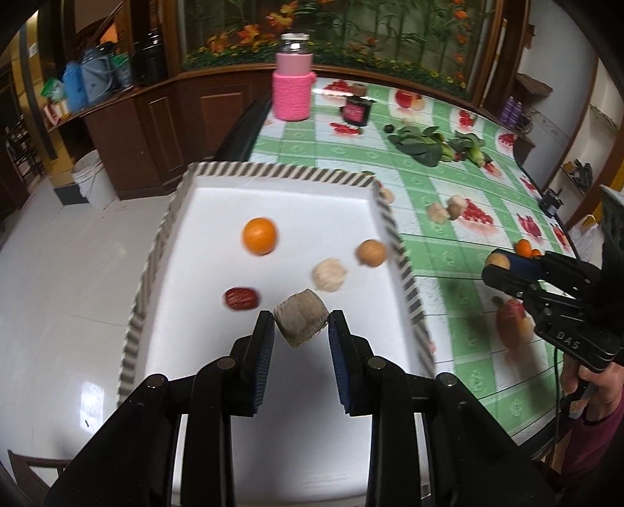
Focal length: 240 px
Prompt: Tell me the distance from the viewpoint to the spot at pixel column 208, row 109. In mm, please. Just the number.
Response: 1098

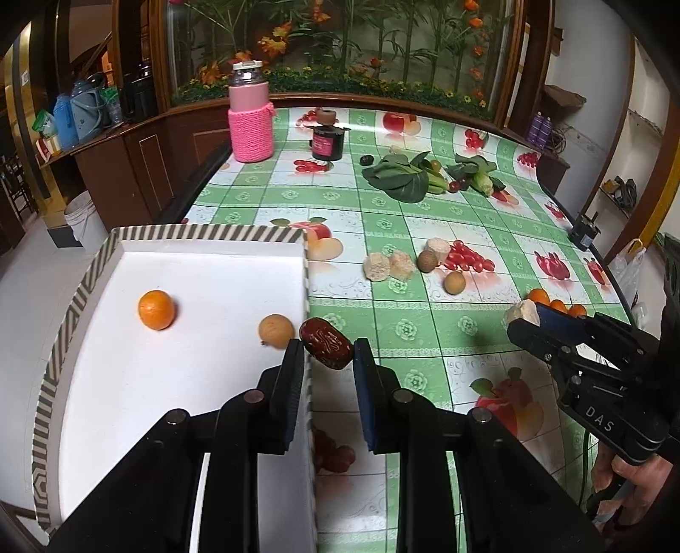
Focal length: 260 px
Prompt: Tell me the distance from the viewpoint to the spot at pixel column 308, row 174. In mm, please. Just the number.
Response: 401

